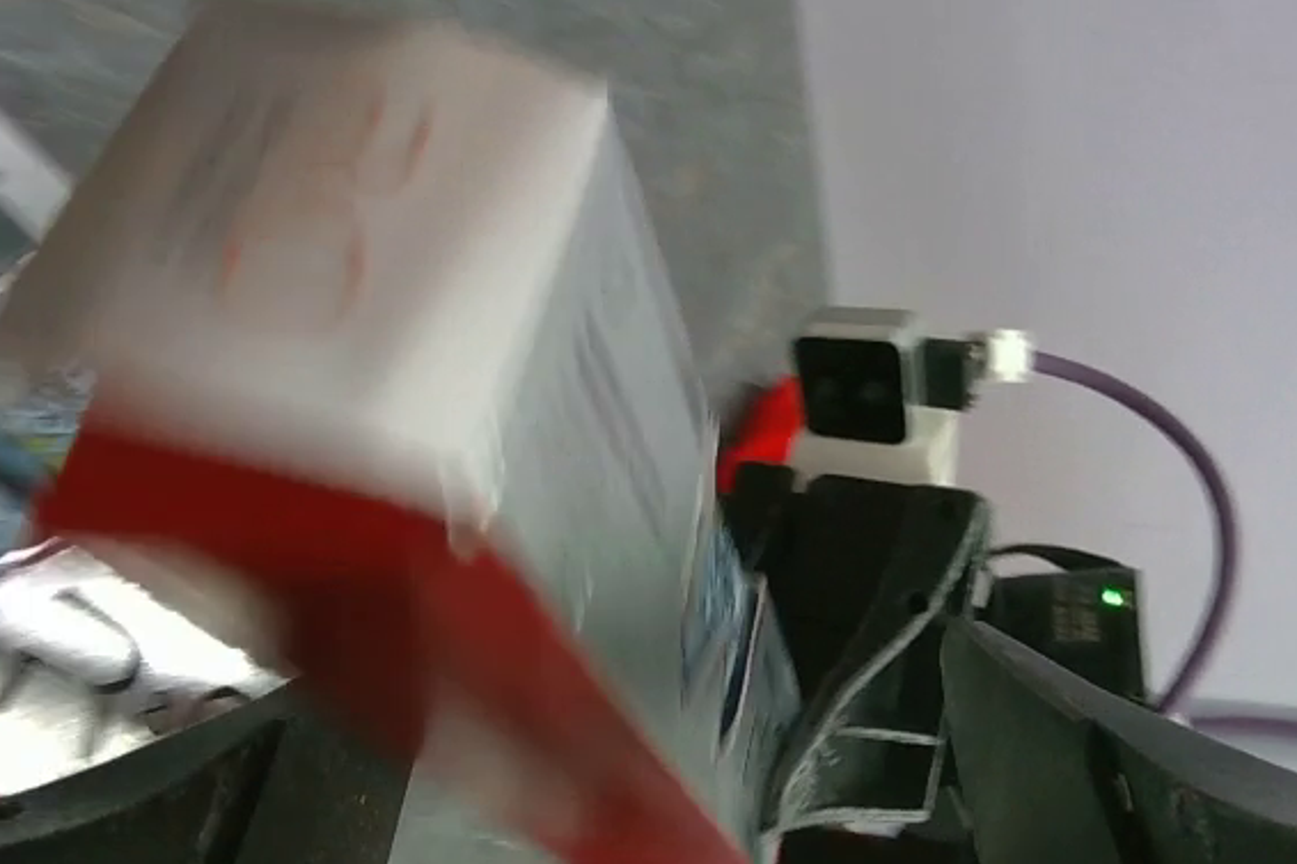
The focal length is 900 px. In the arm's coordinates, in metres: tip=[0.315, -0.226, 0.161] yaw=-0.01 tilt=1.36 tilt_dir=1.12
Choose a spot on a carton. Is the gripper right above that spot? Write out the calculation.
Carton: pixel (351, 271)
Going straight down, the gripper lands at: (683, 645)
Error right in the image ~ -0.092 m
Error up in the image ~ 0.018 m
Image right, in the arm's axes = (cos(yaw), sin(yaw)) = (cos(-0.01), sin(-0.01)) = (1.000, -0.010)
Image up, in the arm's axes = (-sin(yaw), cos(yaw)) = (0.010, 1.000)
Move = error right * image right + error up * image up = -0.092 * (1.000, -0.010) + 0.018 * (0.010, 1.000) = (-0.092, 0.019) m
Goal = tip + move = (0.315, -0.226) + (-0.092, 0.019) = (0.223, -0.207) m
Length of the move = sqrt((-0.092)**2 + 0.019**2) = 0.094 m
Lined up (within 0.02 m)? 0.094 >= 0.02, so no
